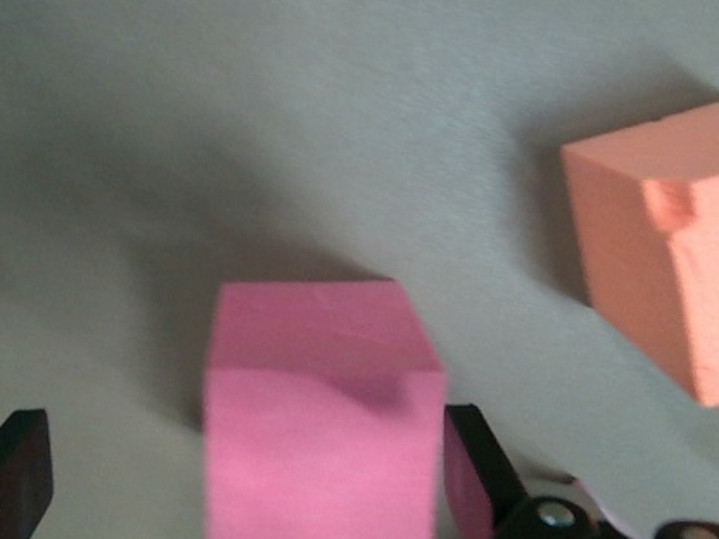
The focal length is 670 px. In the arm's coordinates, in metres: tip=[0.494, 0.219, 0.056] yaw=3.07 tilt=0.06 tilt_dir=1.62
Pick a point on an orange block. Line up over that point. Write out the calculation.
Orange block: pixel (709, 204)
Spot straight below the gripper: (248, 415)
Offset right in the image ~ 0.110 m
Offset up in the image ~ 0.052 m
Image right, in the arm's axes = (cos(yaw), sin(yaw)) = (cos(3.07), sin(3.07)) = (-0.997, 0.072)
Image up, in the arm's axes = (-sin(yaw), cos(yaw)) = (-0.072, -0.997)
Move = offset right * image right + offset up * image up = 0.110 * (-0.997, 0.072) + 0.052 * (-0.072, -0.997) = (-0.113, -0.044) m
Target = tip + move = (0.494, 0.219) + (-0.113, -0.044) = (0.381, 0.175) m
Distance to move = sqrt((-0.113)**2 + (-0.044)**2) = 0.121 m
Already lined up (within 0.02 m)? 0.121 >= 0.02, so no
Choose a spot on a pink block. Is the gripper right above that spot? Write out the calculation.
Pink block: pixel (325, 380)
Spot straight below the gripper: (248, 415)
Offset right in the image ~ 0.018 m
Offset up in the image ~ 0.010 m
Image right, in the arm's axes = (cos(yaw), sin(yaw)) = (cos(3.07), sin(3.07)) = (-0.997, 0.072)
Image up, in the arm's axes = (-sin(yaw), cos(yaw)) = (-0.072, -0.997)
Move = offset right * image right + offset up * image up = 0.018 * (-0.997, 0.072) + 0.010 * (-0.072, -0.997) = (-0.019, -0.009) m
Target = tip + move = (0.494, 0.219) + (-0.019, -0.009) = (0.475, 0.210) m
Distance to move = sqrt((-0.019)**2 + (-0.009)**2) = 0.021 m
Lined up (within 0.02 m)? 0.021 >= 0.02, so no
